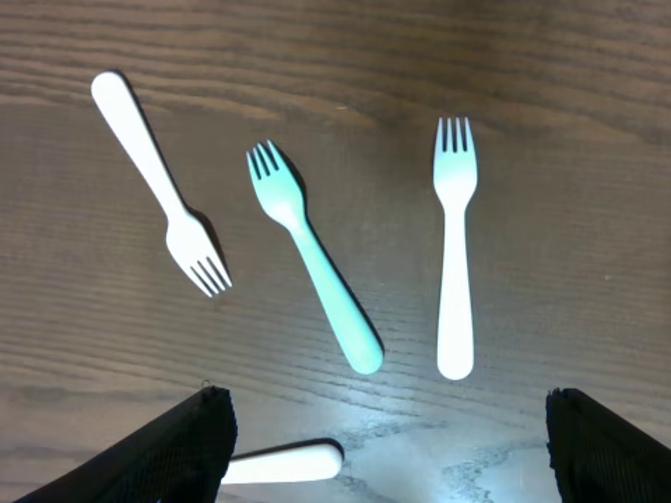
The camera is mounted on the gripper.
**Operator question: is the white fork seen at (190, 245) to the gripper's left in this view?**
yes

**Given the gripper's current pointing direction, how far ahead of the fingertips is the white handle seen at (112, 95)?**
0.233 meters

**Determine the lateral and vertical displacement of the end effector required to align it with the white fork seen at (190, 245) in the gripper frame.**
left by 0.123 meters and down by 0.049 meters

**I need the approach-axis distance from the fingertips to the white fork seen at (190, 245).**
0.187 meters

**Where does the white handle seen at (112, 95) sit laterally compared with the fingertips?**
left by 0.176 meters

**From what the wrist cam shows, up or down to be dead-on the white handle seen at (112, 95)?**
up

